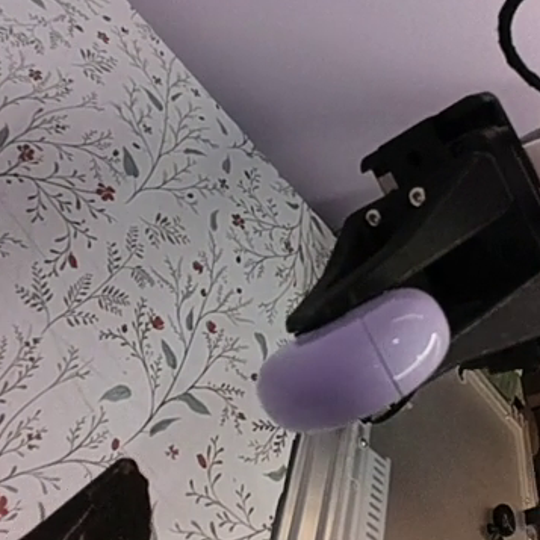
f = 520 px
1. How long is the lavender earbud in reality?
~4.5 cm.
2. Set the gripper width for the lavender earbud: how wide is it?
~2.1 cm.
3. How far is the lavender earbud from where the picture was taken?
~10.1 cm.
